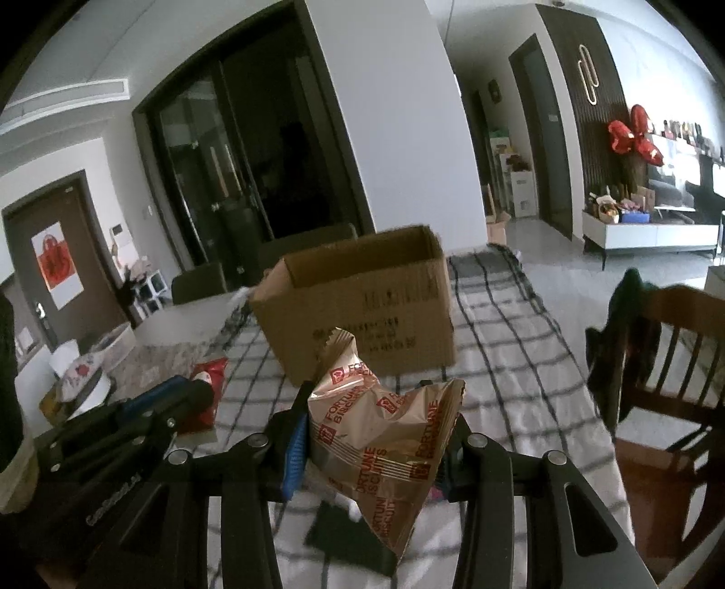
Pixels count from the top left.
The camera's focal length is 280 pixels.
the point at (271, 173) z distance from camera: 1.5 metres
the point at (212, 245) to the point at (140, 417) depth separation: 1.8 metres
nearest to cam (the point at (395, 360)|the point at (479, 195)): The point at (395, 360)
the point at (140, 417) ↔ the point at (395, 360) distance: 0.3 metres
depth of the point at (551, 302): 1.5 metres
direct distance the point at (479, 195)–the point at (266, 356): 1.3 metres
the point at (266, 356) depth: 0.5 metres
